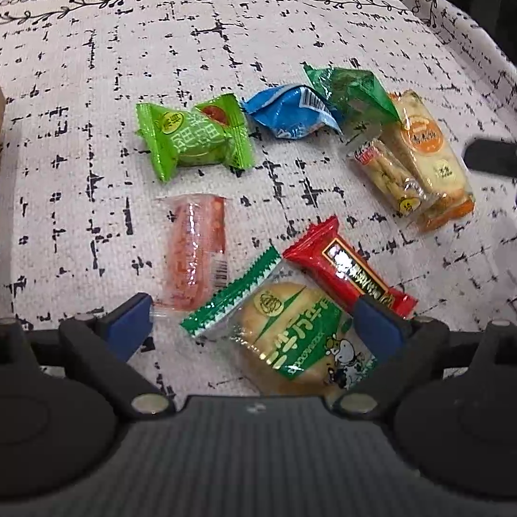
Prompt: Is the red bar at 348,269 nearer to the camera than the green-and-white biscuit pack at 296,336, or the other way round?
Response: The green-and-white biscuit pack.

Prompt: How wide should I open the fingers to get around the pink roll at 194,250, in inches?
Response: 1.1 in.

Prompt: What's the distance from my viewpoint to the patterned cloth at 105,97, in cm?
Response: 19.8 cm.

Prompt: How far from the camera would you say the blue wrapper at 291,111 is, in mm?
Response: 194 mm.

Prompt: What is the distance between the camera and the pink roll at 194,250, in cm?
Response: 15.4 cm.

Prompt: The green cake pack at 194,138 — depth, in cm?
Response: 16.9 cm.

